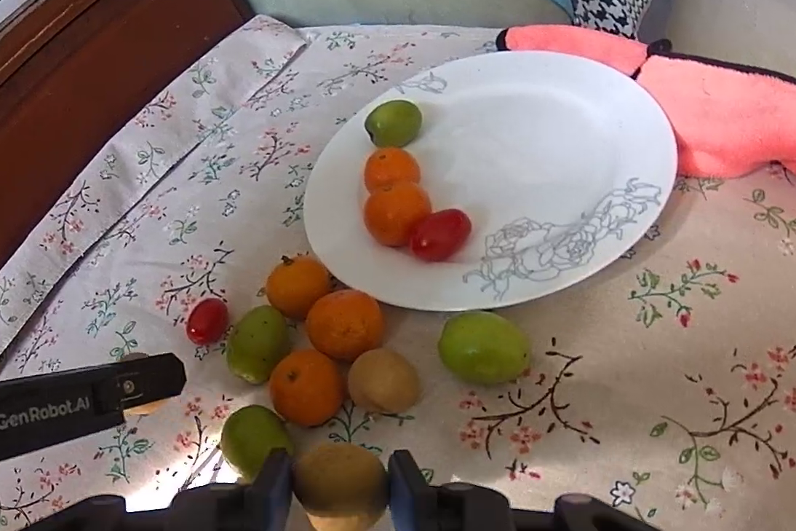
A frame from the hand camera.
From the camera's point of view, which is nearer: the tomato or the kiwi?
The kiwi.
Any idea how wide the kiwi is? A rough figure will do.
Approximately 3 cm.
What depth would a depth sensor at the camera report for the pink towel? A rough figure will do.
Approximately 18 cm.
